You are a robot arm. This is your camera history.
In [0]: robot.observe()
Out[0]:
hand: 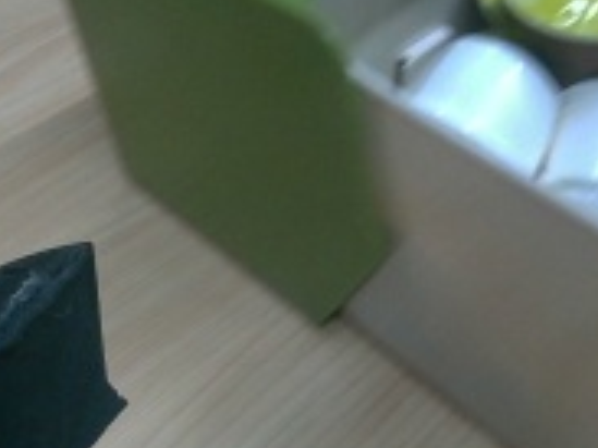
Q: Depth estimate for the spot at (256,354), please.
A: 25.3 centimetres.
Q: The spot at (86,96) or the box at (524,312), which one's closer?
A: The box at (524,312).
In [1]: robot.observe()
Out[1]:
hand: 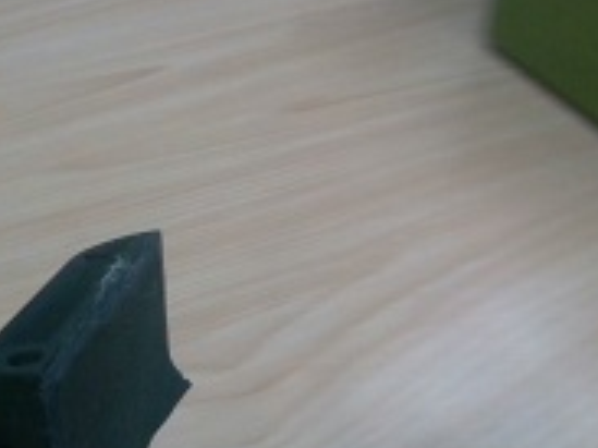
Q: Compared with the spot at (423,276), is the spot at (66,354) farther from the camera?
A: No.
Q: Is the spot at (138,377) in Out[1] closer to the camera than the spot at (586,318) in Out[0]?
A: Yes.
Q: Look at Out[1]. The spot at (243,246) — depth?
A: 23.6 centimetres.
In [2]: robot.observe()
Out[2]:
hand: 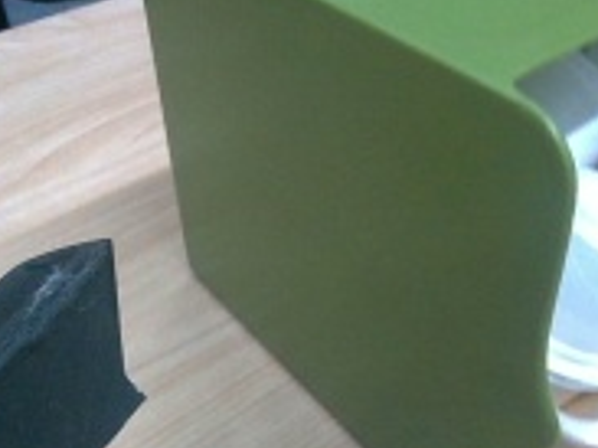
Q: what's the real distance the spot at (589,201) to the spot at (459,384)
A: 5.0 centimetres.
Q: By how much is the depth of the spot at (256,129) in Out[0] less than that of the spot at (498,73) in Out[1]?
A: 10.4 centimetres.
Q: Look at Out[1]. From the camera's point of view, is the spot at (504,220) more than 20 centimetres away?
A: Yes.
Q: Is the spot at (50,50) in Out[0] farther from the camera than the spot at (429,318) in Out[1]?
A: Yes.
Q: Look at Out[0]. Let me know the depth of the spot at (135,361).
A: 25.5 centimetres.
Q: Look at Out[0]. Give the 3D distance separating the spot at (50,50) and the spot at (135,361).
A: 20.9 centimetres.
